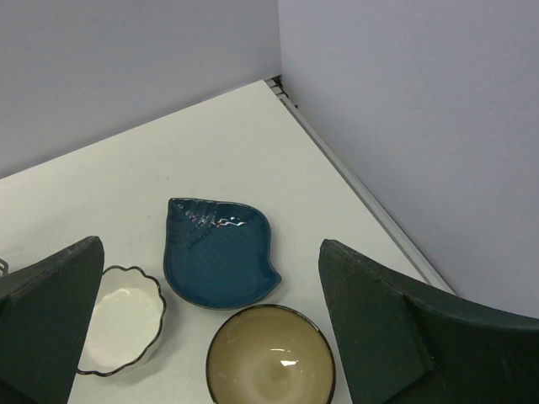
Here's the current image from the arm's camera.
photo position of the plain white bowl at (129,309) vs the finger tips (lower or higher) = lower
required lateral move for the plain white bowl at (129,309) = left
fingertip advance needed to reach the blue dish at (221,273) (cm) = 16.2
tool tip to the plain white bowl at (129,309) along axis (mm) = 126
